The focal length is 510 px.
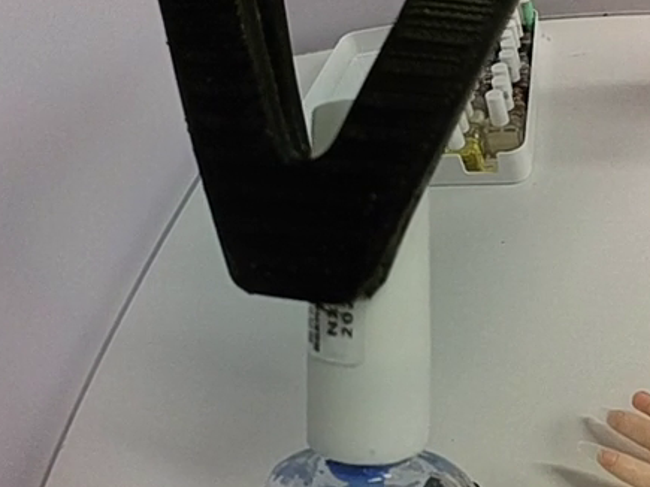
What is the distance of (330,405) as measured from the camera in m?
0.062

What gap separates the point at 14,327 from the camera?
0.449 metres

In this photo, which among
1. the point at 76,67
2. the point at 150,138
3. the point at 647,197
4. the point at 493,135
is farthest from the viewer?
the point at 150,138

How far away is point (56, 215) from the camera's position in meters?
0.497

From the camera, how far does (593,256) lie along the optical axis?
34.6 cm

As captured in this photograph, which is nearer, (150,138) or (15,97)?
(15,97)

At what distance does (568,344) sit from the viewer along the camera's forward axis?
31.4 centimetres

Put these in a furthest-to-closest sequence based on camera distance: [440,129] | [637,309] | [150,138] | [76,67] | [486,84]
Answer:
[150,138] > [76,67] > [486,84] > [637,309] > [440,129]

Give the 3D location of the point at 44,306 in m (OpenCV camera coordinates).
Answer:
(-0.298, 0.066, 0.482)

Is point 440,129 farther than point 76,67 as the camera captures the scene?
No

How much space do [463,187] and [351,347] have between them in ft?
1.338

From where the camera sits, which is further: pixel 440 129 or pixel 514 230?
pixel 514 230

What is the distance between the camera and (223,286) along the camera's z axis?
0.497m

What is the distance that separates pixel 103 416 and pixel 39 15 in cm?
42.3

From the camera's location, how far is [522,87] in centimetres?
44.5

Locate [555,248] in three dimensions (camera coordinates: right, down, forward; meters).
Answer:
(0.177, 0.004, 0.365)

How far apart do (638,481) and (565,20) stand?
1.817 ft

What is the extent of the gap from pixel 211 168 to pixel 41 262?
51.4cm

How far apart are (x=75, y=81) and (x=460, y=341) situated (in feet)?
1.578

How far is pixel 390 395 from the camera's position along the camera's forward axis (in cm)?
6.1

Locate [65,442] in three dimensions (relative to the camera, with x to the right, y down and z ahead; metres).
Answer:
(-0.274, 0.204, 0.456)

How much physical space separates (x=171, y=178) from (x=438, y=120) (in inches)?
24.94

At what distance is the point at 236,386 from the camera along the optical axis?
41.3 centimetres
